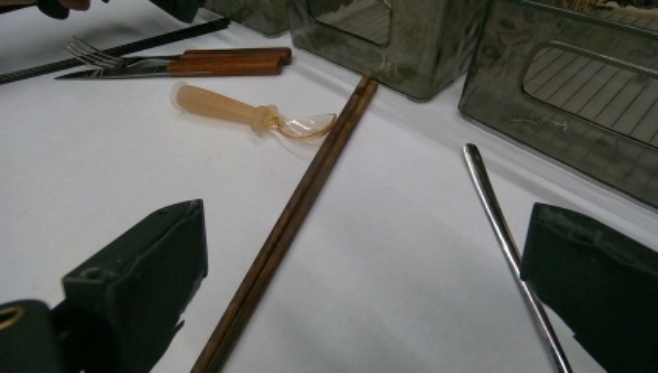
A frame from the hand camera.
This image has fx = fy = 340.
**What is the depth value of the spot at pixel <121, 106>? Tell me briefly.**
Close to 26.6cm.

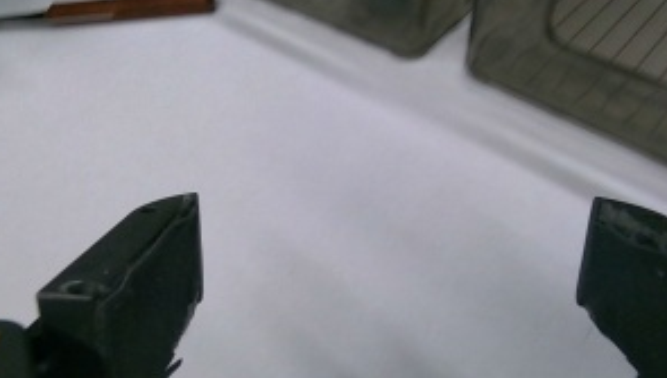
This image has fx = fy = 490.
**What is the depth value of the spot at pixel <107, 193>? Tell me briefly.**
Close to 19.8cm.

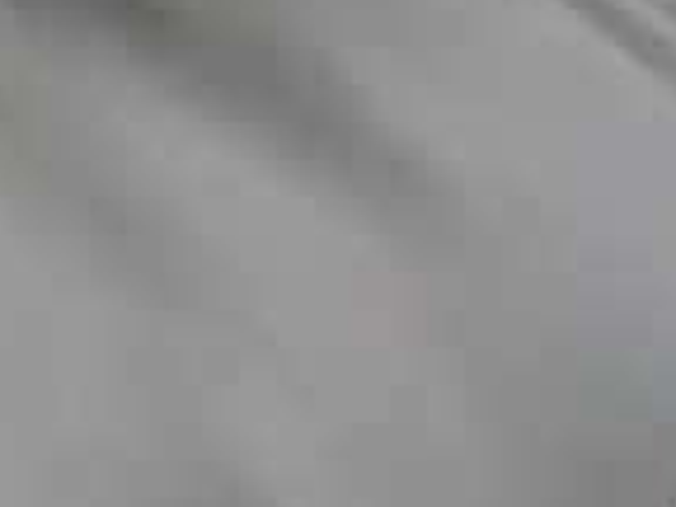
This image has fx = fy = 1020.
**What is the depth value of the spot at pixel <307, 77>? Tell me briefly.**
Close to 24.1cm.

